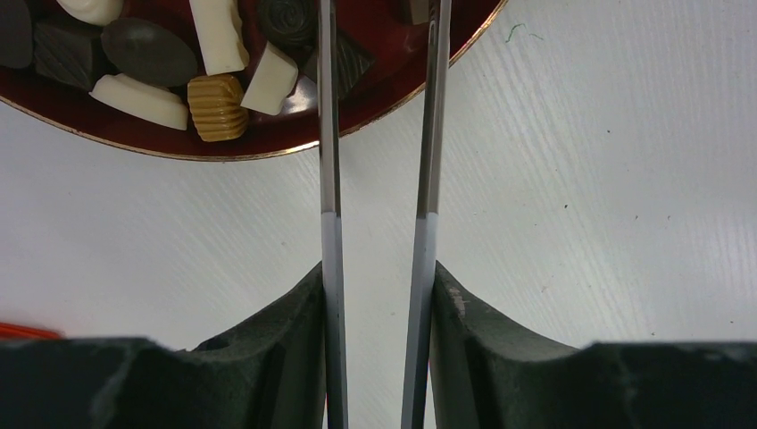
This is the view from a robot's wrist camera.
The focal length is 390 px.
the tan chocolate at (x=213, y=91) side relative to gripper (left/right) = left
the red plate at (x=279, y=134) left or right of hand = left
TCP to the red plate at (x=279, y=134) along tool axis (centimetres) = 6.7
the tweezers fingertip range (centimetres) = 4.4
the tan chocolate at (x=213, y=91) forward separation from the jaw tips along the approach axis (centimetres) = 6.6
